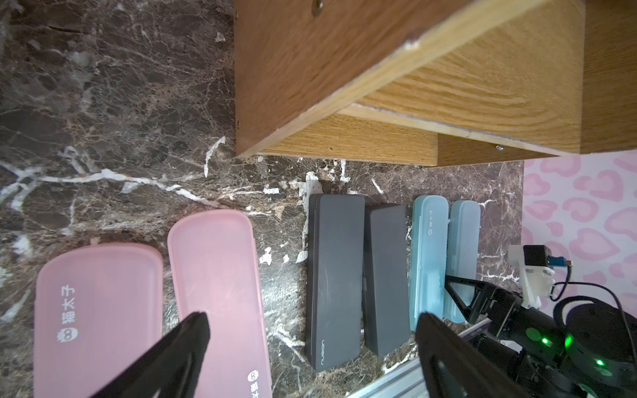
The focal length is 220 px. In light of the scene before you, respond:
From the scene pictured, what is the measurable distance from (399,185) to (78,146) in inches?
14.47

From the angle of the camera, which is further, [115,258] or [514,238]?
[514,238]

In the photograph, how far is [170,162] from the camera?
8.00 inches

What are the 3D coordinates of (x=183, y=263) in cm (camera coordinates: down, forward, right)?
(5.3, 19.3, -11.1)

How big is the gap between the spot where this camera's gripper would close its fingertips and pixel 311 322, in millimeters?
191

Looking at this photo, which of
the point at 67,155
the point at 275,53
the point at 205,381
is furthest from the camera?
the point at 205,381

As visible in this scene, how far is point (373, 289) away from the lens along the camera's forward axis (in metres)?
0.300

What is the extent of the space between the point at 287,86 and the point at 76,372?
24.1 cm

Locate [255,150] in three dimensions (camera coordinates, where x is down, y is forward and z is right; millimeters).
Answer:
(-37, 186, -47)

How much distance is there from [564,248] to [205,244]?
0.864 m

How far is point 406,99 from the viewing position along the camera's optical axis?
0.100 metres

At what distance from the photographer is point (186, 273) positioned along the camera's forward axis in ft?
0.640

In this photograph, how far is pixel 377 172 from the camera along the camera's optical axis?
327mm

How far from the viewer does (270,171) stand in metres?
0.249

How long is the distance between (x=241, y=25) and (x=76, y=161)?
170 millimetres

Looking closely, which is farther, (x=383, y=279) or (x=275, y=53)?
(x=383, y=279)

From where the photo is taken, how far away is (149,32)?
0.192 meters

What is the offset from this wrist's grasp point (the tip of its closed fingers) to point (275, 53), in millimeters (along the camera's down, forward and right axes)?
(-126, 29, -20)

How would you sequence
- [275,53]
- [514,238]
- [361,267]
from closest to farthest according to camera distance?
[275,53]
[361,267]
[514,238]

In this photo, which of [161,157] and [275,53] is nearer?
[275,53]

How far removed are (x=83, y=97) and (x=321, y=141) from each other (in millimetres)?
207

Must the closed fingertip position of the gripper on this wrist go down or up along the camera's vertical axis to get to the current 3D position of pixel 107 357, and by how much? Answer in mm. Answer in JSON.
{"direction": "down", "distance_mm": 64}

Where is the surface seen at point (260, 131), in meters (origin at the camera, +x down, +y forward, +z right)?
(-0.043, 0.154, -0.035)

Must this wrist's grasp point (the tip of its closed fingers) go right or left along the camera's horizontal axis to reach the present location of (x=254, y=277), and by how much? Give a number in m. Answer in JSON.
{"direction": "left", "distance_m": 0.057}

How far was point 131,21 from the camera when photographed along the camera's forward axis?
0.612ft

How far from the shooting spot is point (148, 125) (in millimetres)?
195

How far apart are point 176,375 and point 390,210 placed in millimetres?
286
